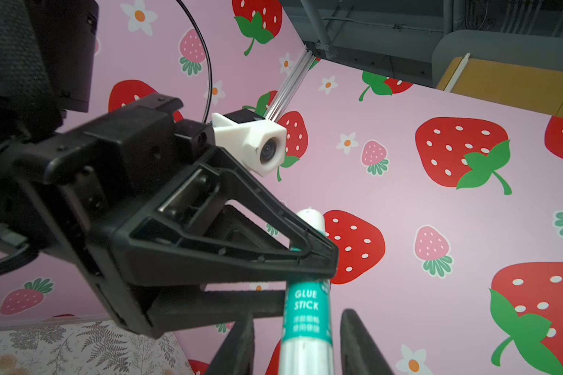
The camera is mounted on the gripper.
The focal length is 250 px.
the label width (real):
1.9 cm.
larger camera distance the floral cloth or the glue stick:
The floral cloth.
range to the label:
9.6 cm.
